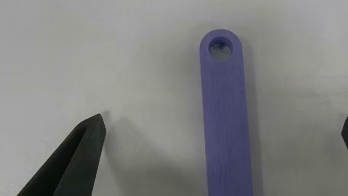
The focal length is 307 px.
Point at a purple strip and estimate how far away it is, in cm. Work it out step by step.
Pixel: (227, 137)
Edges: (204, 139), (249, 136)
Apparent span = sqrt((249 - 204)^2 + (139 - 136)^2) = 45 px
Actual span: about 1.8 cm
Distance from the camera = focal length * actual span / apparent span = 307 * 1.8 / 45 = 12.3 cm
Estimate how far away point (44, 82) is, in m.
0.134
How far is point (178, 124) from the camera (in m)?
0.132
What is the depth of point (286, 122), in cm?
13.3
